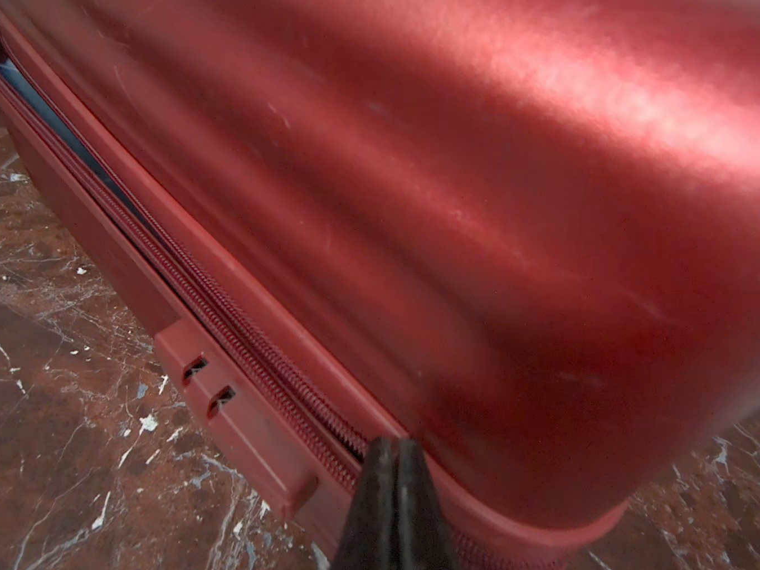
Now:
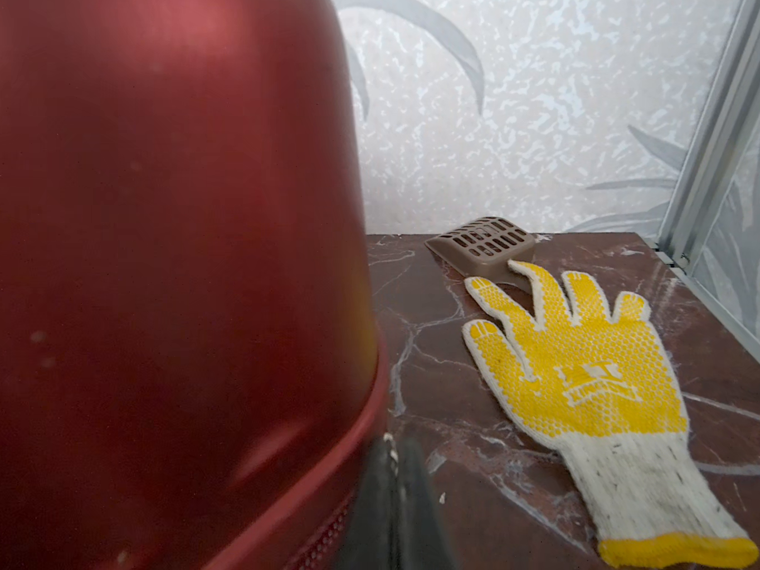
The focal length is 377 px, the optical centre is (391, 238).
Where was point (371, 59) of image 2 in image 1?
hidden
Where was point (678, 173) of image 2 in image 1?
hidden
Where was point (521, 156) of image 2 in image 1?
hidden
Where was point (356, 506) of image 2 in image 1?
on the gripper
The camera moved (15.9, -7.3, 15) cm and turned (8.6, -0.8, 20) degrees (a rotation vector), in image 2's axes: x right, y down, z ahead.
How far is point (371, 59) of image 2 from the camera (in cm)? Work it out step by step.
Same point in image 1: hidden, so can't triangulate
Depth ≈ 39.1 cm
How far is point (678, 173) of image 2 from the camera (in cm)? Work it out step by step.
Same point in image 1: hidden, so can't triangulate
Depth ≈ 42.8 cm
